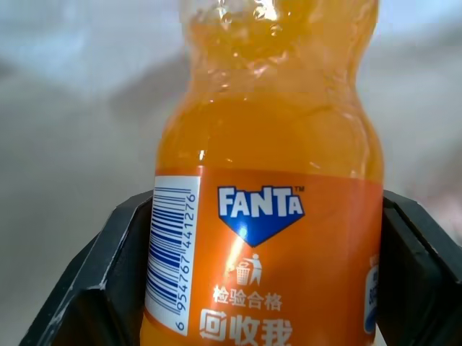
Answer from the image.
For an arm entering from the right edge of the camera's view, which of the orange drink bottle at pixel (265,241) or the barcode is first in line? The orange drink bottle.
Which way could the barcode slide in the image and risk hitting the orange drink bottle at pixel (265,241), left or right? Right.
